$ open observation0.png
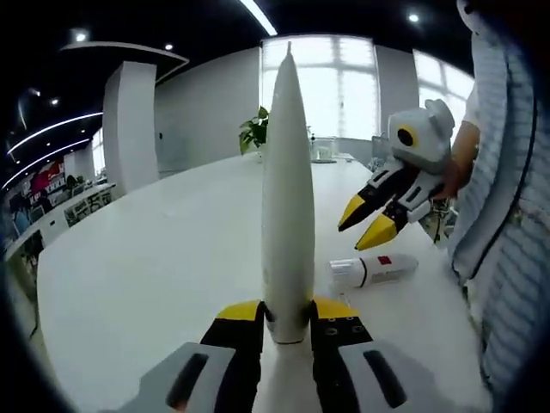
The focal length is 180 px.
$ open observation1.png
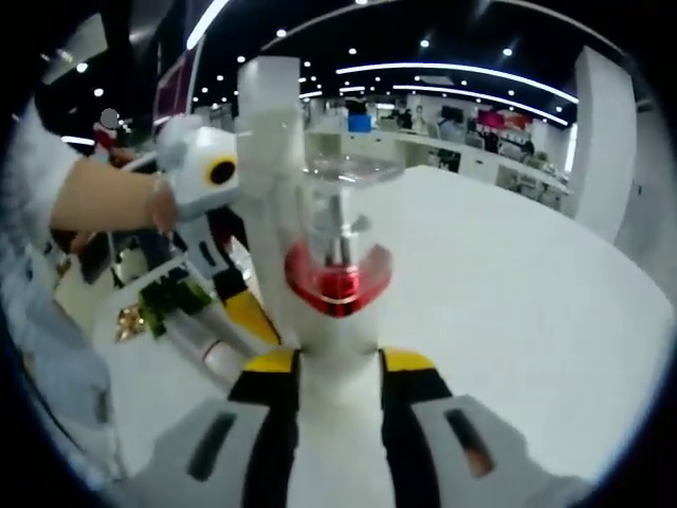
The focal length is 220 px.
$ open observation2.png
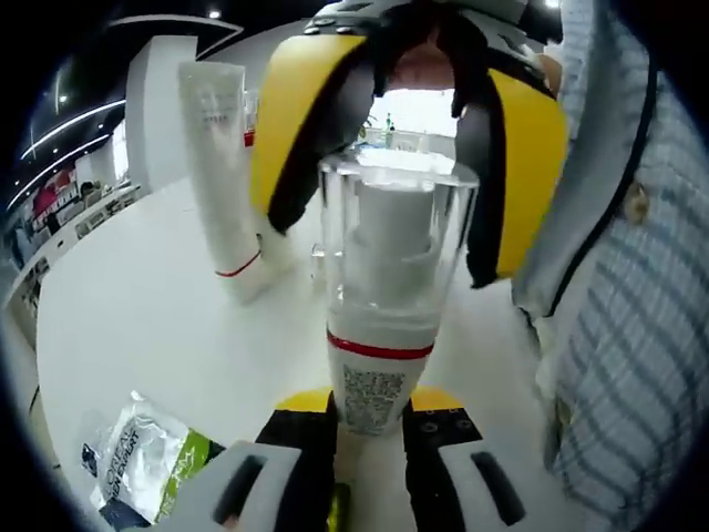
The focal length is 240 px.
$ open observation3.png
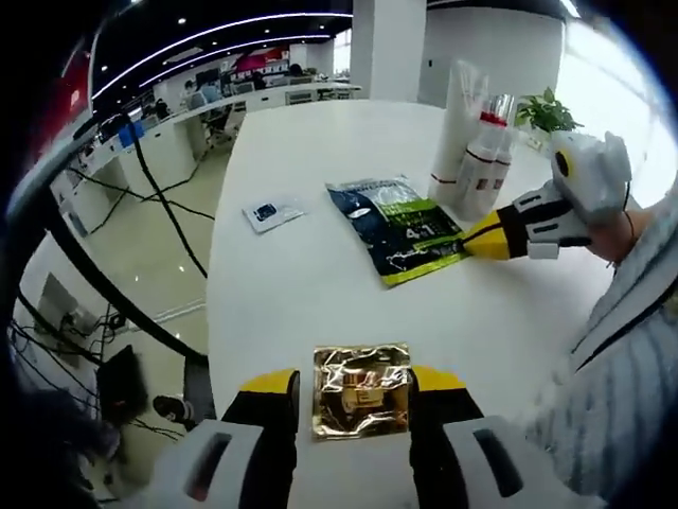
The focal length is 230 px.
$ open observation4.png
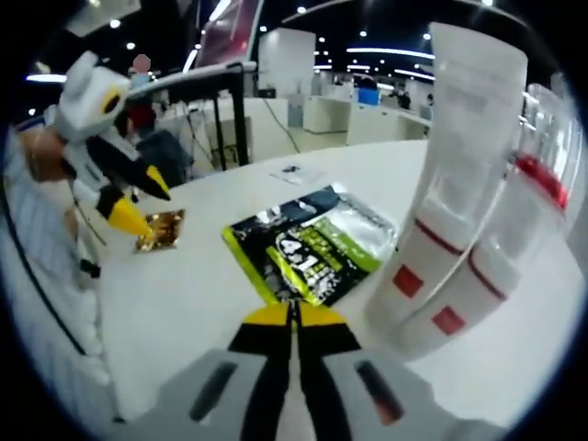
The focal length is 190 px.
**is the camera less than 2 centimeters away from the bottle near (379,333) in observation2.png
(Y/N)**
N

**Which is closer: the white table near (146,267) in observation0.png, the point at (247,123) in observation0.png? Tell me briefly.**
the white table near (146,267) in observation0.png

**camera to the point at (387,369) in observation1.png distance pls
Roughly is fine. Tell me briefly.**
The camera is 8 centimeters from the point at (387,369) in observation1.png.

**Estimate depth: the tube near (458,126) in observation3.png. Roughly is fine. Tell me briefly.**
Maybe 18 centimeters.

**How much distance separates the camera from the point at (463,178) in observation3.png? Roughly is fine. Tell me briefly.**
Around 21 centimeters.

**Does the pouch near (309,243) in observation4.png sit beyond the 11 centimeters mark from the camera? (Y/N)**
Y

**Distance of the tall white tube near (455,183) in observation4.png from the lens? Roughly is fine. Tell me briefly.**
The depth is 5 centimeters.

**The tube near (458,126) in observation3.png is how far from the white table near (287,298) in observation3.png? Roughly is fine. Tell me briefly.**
Roughly 23 centimeters.

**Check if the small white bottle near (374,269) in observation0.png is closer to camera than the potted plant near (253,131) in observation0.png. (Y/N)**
Y

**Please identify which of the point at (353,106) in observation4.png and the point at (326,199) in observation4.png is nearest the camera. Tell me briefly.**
The point at (326,199) in observation4.png sits closer.

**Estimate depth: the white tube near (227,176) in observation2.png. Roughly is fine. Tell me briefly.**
12 centimeters from the camera.

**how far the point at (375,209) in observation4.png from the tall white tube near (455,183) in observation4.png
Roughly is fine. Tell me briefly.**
About 18 centimeters.

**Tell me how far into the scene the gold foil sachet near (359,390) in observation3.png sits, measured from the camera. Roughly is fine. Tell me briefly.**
Its depth is about 12 centimeters.

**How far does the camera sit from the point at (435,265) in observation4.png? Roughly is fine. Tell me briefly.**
Somewhere near 6 centimeters.

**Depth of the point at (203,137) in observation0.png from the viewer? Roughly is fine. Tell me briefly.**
About 259 centimeters from the camera.

